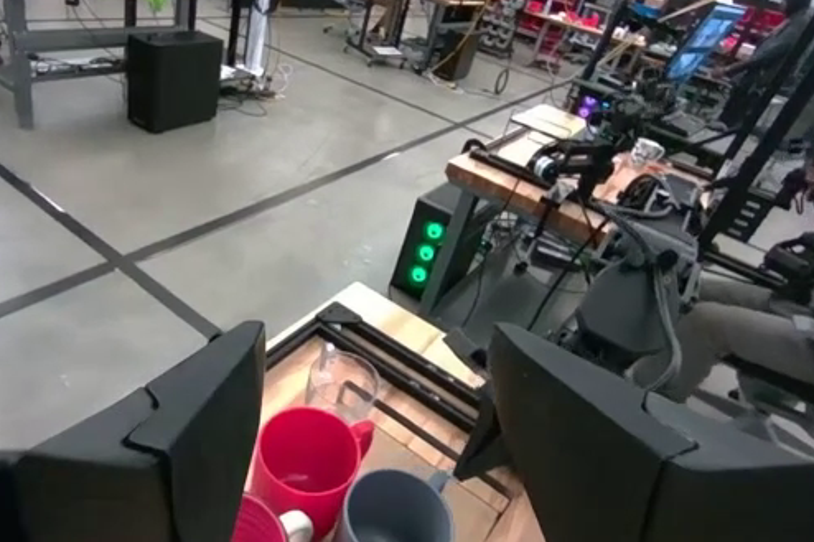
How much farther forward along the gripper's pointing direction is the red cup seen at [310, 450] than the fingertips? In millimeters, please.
about 299 mm
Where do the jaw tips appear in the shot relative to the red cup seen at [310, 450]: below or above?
above
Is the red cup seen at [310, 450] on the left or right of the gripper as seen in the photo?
left
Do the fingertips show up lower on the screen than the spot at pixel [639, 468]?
no
